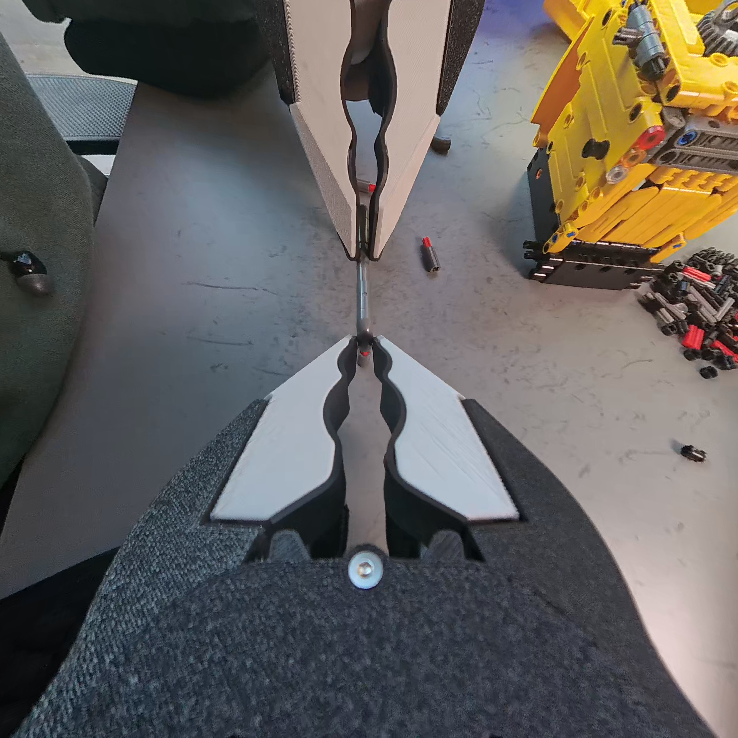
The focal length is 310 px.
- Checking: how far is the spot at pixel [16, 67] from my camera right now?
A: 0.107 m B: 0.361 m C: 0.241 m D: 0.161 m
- D: 0.161 m
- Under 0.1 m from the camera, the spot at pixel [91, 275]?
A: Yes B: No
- B: No
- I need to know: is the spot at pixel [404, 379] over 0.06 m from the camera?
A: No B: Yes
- B: Yes
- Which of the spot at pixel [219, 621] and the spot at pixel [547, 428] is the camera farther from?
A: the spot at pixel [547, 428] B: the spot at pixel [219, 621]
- A: the spot at pixel [547, 428]
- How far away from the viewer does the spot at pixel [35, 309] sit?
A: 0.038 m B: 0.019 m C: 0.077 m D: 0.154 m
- D: 0.154 m
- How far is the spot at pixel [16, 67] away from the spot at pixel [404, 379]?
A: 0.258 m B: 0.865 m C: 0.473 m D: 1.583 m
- A: 0.258 m
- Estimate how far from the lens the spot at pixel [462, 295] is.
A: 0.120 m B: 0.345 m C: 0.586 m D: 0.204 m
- D: 0.204 m
